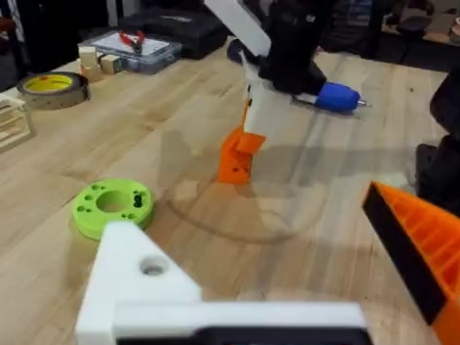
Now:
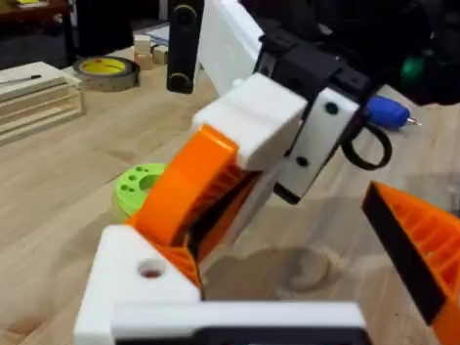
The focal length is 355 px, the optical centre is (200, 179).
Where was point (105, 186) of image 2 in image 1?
[62, 209]
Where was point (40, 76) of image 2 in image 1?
out of view
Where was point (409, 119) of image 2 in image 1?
[360, 101]
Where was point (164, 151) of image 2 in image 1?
[121, 165]
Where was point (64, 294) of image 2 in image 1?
[26, 333]
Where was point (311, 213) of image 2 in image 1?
[274, 208]
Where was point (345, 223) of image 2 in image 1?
[308, 213]
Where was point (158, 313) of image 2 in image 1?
on the gripper
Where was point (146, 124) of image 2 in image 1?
[100, 138]
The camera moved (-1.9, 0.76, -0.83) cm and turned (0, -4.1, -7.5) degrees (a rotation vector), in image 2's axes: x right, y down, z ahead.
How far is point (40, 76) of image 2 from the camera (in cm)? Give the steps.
Match in image 1: out of view, so can't triangulate
Depth ≈ 52.8 cm
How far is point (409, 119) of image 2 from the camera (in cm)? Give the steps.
Match in image 1: (360, 101)
Lens distortion: small
With the camera's turn undone = (360, 101) rotated by (0, 4.1, 7.5) degrees = (401, 122)
Shift in x = 401 - 409 = -8 px, too small to triangulate
Depth ≈ 64.6 cm
